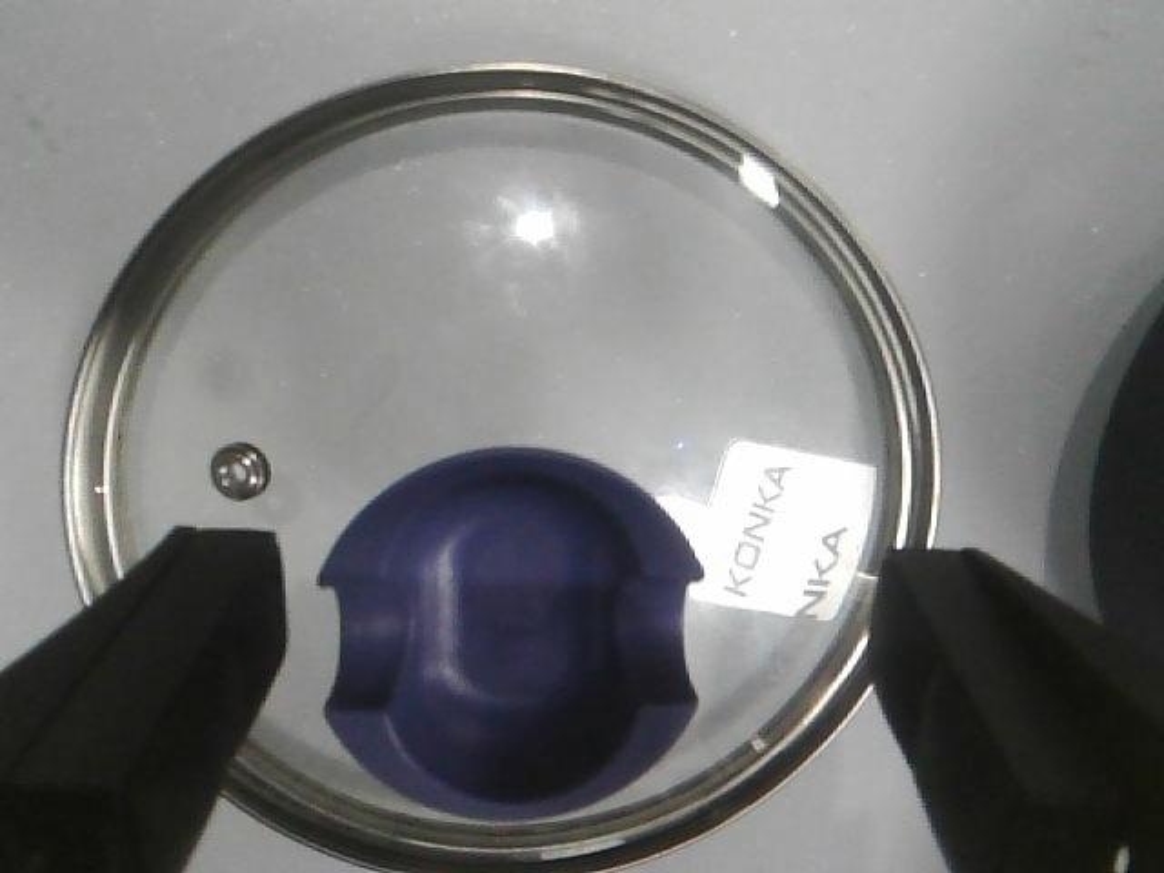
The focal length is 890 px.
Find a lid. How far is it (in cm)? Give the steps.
Position in the image: (442, 264)
Edges: (262, 133), (752, 801)
Size in pixels = √((752 − 262)² + (801 − 133)²) = 828 px
Real size ≈ 17.6 cm
Depth = focal length × real size ÷ size in pixels = 890 × 17.6 ÷ 828 = 18.9 cm
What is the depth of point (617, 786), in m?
0.141
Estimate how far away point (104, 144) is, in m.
0.168
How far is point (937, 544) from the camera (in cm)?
20.4
